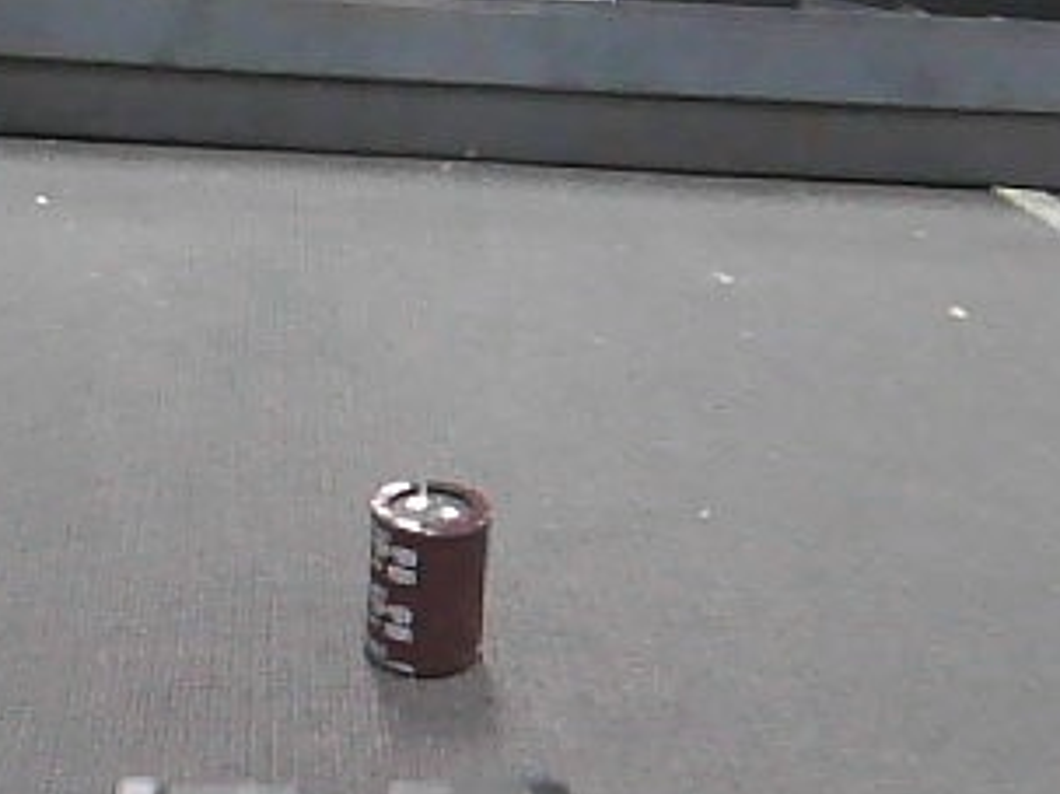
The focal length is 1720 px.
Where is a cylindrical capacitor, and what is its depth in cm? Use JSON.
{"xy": [432, 522], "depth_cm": 42.1}
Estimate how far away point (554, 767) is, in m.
0.406
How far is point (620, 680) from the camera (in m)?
0.440
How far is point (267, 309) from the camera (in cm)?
68.0
